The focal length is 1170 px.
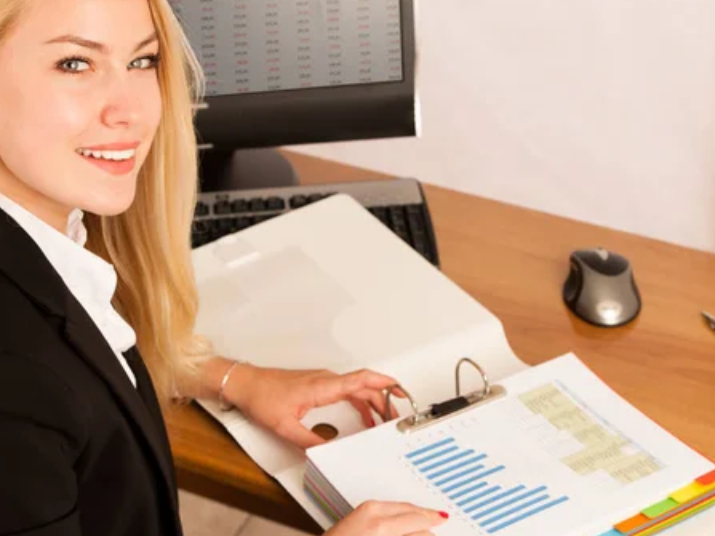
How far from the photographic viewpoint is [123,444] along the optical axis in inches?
37.9

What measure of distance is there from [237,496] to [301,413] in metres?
0.10

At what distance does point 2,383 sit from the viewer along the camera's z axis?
0.85 m

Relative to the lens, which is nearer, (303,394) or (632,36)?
(303,394)

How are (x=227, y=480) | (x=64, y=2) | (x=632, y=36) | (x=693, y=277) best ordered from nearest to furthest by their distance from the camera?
(x=64, y=2), (x=227, y=480), (x=693, y=277), (x=632, y=36)

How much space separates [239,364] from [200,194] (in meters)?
0.34

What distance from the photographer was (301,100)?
4.68 feet

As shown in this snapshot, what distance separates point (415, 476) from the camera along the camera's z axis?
1013 mm

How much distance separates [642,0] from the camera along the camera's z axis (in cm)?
193

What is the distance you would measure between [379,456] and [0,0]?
49cm

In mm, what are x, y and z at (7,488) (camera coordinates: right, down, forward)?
(-243, 153, 818)

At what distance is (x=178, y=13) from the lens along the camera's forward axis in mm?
1382

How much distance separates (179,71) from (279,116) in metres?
0.34

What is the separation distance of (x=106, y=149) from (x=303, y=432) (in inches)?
12.8

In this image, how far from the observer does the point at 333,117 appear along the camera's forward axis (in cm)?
144

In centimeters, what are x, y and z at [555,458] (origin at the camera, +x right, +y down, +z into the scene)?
(17, 17, 102)

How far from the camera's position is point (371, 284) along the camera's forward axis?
130 cm

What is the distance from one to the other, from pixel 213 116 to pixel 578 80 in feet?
2.85

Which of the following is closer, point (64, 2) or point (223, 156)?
point (64, 2)

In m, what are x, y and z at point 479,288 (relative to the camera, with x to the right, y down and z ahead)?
(0.14, 0.02, 1.36)

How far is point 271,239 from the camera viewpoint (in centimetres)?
137

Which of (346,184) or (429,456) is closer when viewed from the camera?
(429,456)

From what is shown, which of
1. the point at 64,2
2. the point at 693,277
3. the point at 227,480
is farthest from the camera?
the point at 693,277
